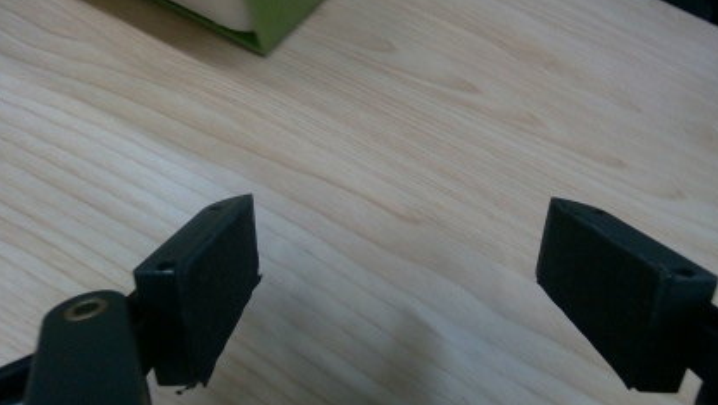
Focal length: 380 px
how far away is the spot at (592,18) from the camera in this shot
about 279 mm
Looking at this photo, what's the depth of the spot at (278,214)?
about 132 mm
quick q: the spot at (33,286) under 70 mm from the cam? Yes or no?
no
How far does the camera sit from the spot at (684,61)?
about 276 mm
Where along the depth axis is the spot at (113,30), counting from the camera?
about 159 mm
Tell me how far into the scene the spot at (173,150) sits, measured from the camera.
about 135 mm
